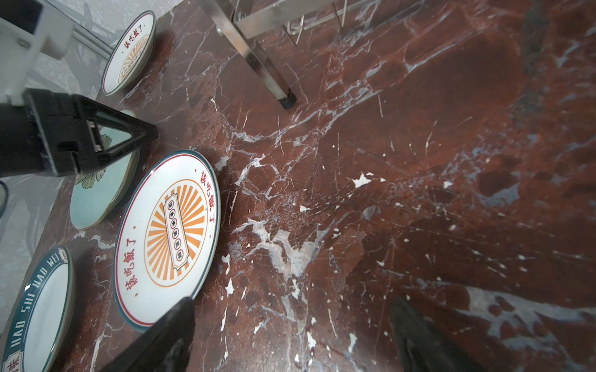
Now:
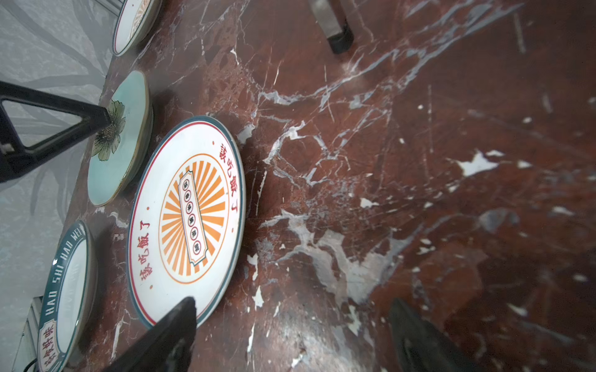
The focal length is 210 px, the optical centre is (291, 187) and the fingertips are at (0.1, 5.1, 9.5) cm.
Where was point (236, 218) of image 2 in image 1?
[213, 227]
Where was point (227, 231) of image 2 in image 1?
[206, 238]
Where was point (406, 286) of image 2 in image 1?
[325, 260]
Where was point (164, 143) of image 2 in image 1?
[152, 172]
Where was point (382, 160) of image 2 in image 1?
[312, 180]
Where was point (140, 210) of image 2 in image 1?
[126, 229]
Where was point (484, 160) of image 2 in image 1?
[365, 178]
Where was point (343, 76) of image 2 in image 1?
[290, 124]
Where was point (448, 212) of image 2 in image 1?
[347, 210]
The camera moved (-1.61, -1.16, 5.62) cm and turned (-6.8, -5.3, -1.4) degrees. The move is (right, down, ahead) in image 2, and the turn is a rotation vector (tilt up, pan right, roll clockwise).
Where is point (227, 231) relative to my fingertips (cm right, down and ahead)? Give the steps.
Match in image 1: (206, 238)
Lens distortion: small
With the camera's turn undone = (206, 238) rotated by (6.8, 5.3, 1.4) degrees = (228, 209)
Parallax in y = 209 − 231 = -22 px
Pixels from centre = 209 − 187 = 22 px
Depth = (focal length × move down − pixels from centre × move ahead) / parallax = (210 × (-1.16) − 22 × 5.62) / (-22) = (-243.6 − 123.64) / (-22) = -367.24 / (-22) = 16.7 cm
Right of the camera ≈ -5.1 cm
Down from the camera ≈ 3.3 cm
Offset = (right, down, depth) − fingertips = (-5.1, 3.3, 16.7) − (0.1, 5.1, 9.5) = (-5.2, -1.8, 7.2) cm
Between the fingers? no
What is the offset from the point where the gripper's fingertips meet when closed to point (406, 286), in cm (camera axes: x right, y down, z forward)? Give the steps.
Match in image 1: (325, 260)
Lens distortion: small
With the camera's turn undone = (325, 260) rotated by (6.8, 5.3, 1.4) degrees = (342, 235)
Parallax in x = 342 − 406 = -64 px
Pixels from centre = 342 − 291 = 51 px
Depth = (focal length × move right − pixels from centre × move ahead) / parallax = (210 × (-1.61) − 51 × 5.62) / (-64) = (-338.1 − 286.62) / (-64) = -624.72 / (-64) = 9.8 cm
Right of the camera ≈ 5.4 cm
Down from the camera ≈ 4.3 cm
Offset = (right, down, depth) − fingertips = (5.4, 4.3, 9.8) − (0.1, 5.1, 9.5) = (5.3, -0.8, 0.3) cm
Between the fingers? no
